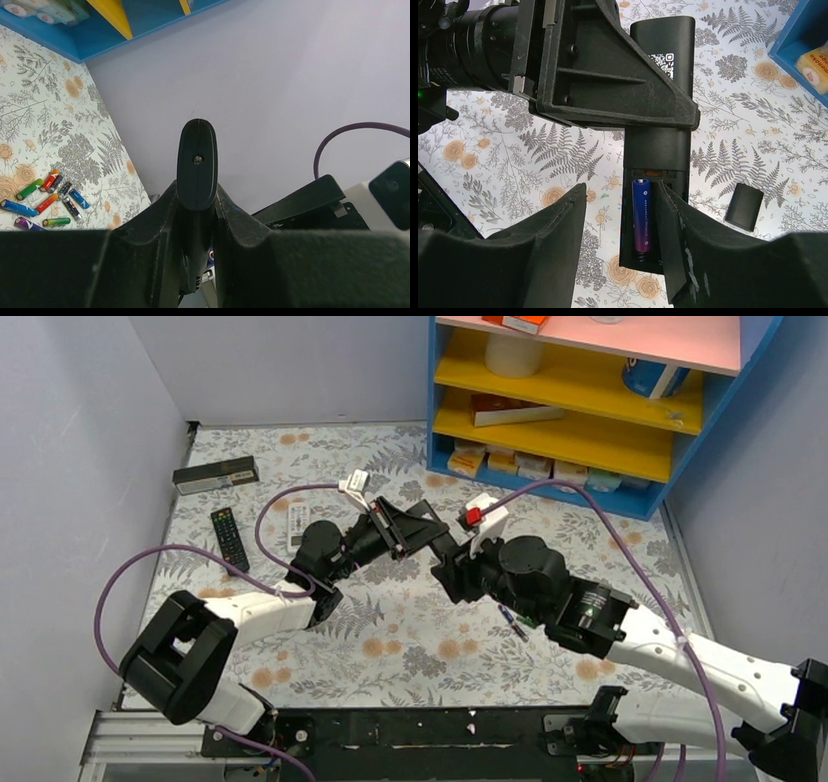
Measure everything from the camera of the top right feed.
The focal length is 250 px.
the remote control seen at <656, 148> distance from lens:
0.143 m.
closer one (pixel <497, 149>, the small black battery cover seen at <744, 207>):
The small black battery cover seen at <744, 207>.
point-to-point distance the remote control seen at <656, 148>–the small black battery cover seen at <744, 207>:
0.274 m.
